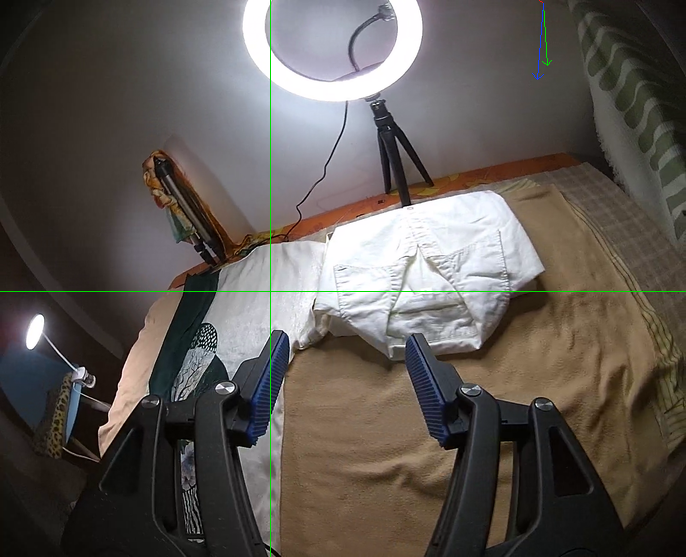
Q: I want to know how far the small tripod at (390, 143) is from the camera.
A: 40.8cm.
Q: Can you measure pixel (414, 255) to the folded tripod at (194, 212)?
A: 52.2cm.
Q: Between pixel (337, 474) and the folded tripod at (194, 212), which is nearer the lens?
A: Pixel (337, 474).
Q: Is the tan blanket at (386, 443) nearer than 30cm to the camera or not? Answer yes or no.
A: Yes.
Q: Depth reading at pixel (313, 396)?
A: 27.0cm.
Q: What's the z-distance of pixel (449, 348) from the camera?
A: 24.0cm.
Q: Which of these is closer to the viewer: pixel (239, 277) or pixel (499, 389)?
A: Pixel (499, 389).
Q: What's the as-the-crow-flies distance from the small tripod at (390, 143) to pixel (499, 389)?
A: 39.0cm.
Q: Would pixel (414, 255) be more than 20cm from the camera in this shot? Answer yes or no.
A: Yes.
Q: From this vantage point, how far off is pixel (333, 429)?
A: 23.2cm.
